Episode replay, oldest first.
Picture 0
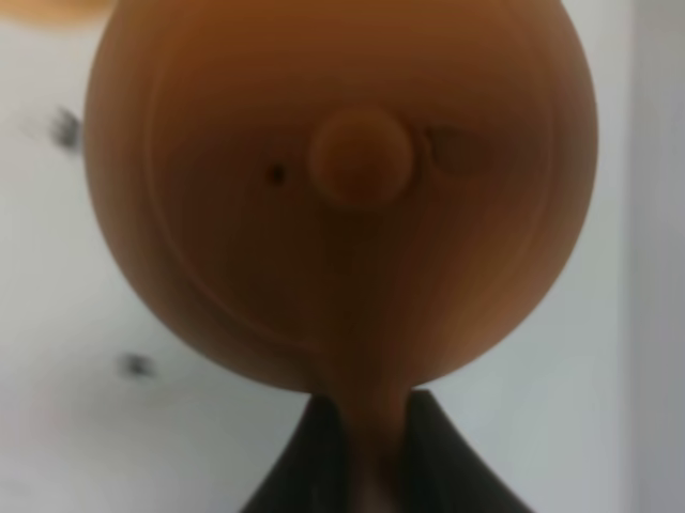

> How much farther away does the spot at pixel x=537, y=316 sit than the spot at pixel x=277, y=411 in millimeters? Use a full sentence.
The offset in depth of the spot at pixel x=537, y=316 relative to the spot at pixel x=277, y=411 is 117 mm.
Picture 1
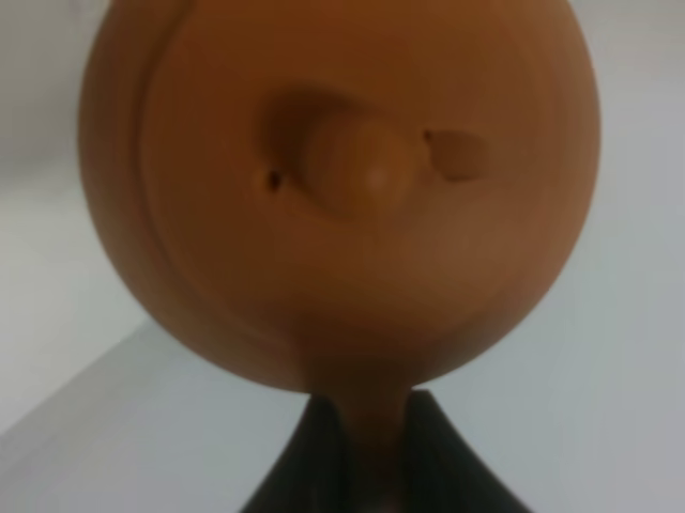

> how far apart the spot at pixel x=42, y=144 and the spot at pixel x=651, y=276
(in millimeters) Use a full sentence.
In the real scene, the spot at pixel x=42, y=144 and the spot at pixel x=651, y=276 are separated by 363 mm, point to point.
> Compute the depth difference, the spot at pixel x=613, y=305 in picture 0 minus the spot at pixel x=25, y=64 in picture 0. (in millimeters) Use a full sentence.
The distance from the camera to the spot at pixel x=613, y=305 in picture 0 exceeds that to the spot at pixel x=25, y=64 in picture 0 by 267 mm.
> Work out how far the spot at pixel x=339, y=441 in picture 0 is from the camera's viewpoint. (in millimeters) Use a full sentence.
The distance from the camera to the spot at pixel x=339, y=441 in picture 0 is 100 mm.
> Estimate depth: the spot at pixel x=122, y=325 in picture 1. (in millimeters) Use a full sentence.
In camera coordinates, the spot at pixel x=122, y=325 in picture 1 has a depth of 396 mm.
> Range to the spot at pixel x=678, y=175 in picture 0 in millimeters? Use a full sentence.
The spot at pixel x=678, y=175 in picture 0 is at a depth of 427 mm.
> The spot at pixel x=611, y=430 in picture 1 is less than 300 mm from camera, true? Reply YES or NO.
NO.
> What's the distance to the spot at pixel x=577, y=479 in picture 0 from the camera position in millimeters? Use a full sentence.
The distance between the lens and the spot at pixel x=577, y=479 in picture 0 is 465 mm.
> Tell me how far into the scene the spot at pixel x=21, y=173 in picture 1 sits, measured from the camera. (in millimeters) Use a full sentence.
Along the camera's viewing axis, the spot at pixel x=21, y=173 in picture 1 is 202 mm out.
